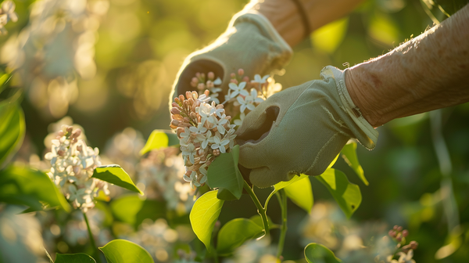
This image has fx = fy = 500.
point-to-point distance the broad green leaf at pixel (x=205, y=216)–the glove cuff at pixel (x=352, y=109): 17 centimeters.
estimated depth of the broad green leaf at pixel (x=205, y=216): 47 centimeters.
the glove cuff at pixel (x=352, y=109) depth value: 49 centimeters.
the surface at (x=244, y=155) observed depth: 49 centimeters.
